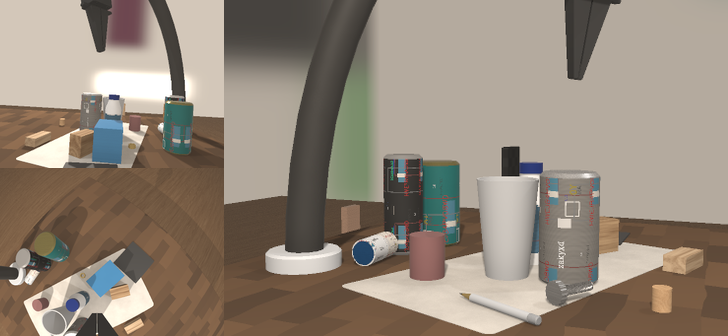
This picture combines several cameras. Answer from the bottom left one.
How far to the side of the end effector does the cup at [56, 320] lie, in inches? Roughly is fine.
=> 5 in left.
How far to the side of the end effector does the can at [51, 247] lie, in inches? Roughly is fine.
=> 4 in left.
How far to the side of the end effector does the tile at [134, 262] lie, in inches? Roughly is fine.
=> 5 in right.
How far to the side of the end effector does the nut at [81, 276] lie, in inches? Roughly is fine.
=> 2 in left.
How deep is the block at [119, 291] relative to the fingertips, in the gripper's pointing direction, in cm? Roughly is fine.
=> Around 18 cm to go.
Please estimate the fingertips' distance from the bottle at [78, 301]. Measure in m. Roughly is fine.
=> Something like 0.13 m.
